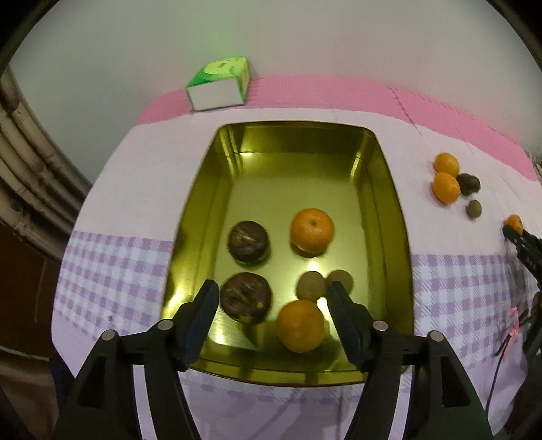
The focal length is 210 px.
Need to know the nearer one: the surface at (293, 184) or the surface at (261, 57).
The surface at (293, 184).
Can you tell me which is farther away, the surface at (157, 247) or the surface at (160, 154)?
The surface at (160, 154).
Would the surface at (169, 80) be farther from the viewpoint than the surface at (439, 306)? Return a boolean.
True
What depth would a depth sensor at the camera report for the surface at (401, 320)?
4.8in.
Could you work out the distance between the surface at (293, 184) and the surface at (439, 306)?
8.0in.
